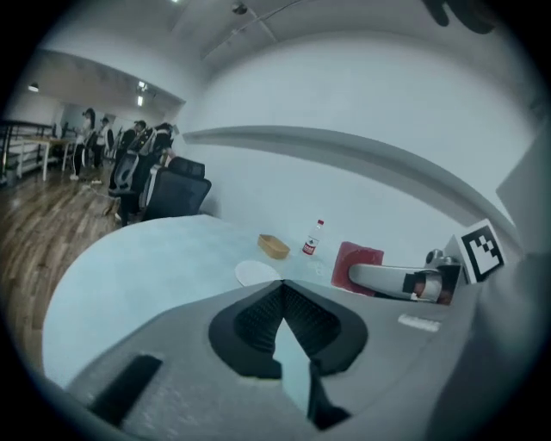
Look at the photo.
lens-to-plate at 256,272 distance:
0.423m
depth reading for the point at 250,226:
1.123m
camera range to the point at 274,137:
1.039m
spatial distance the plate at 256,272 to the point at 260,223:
0.674m
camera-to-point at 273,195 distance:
1.025m
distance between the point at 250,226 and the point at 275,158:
0.629m
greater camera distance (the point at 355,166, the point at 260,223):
the point at 260,223
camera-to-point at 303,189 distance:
0.903m
